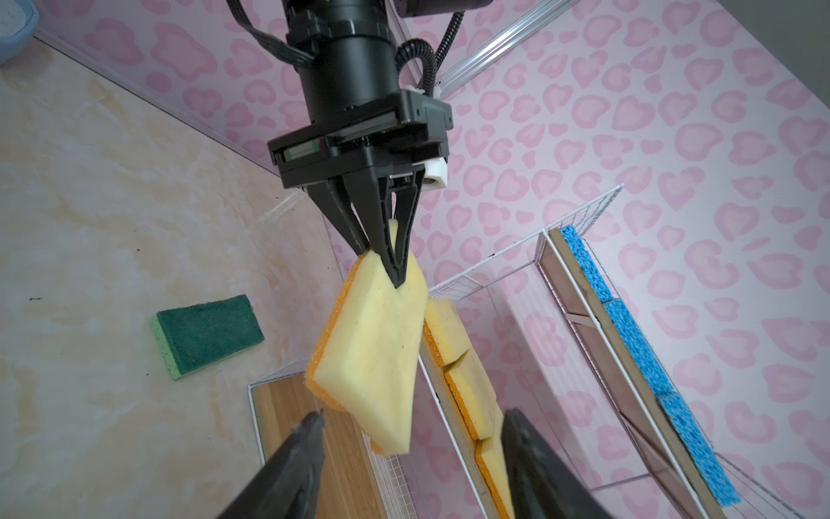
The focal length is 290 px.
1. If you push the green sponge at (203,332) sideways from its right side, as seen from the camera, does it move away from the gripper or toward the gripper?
Away from the gripper.
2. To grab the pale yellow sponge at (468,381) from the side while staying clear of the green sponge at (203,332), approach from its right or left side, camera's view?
Right.
